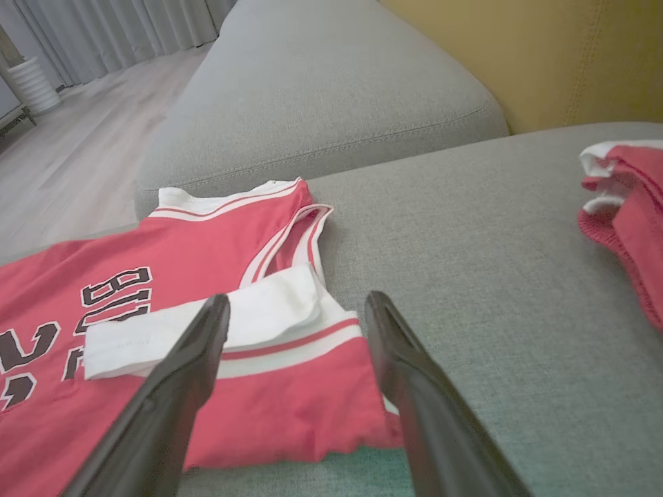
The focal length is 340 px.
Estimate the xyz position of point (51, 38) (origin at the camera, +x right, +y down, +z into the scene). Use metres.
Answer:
(-2.467, -1.879, 2.808)

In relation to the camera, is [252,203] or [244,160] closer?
[252,203]

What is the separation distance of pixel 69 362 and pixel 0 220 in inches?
64.91

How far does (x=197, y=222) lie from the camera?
0.957ft

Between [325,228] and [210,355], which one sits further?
[325,228]

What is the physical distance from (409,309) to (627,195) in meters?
0.119

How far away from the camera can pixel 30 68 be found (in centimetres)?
234.7

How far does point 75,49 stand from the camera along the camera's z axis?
2.898m

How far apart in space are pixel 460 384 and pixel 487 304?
0.051 metres

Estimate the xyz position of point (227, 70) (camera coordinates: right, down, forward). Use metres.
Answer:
(-0.218, -0.372, 0.718)

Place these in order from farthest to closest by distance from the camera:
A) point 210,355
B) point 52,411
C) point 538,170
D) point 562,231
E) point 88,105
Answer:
point 88,105 > point 538,170 > point 562,231 > point 52,411 > point 210,355

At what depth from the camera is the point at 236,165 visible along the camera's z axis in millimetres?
465

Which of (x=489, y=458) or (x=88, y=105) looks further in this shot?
(x=88, y=105)

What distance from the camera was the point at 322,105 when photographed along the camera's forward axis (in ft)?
1.630

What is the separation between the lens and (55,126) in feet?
7.015

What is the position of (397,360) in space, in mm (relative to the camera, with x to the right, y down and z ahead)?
(16, 27, 81)

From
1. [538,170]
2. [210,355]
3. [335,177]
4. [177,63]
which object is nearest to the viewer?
[210,355]

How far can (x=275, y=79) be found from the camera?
0.593 m

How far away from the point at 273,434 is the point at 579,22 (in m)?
0.492

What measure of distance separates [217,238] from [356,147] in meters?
0.257

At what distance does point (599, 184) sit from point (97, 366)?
28.5cm

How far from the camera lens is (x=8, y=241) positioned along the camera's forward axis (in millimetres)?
1129

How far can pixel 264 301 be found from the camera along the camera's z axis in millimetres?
182
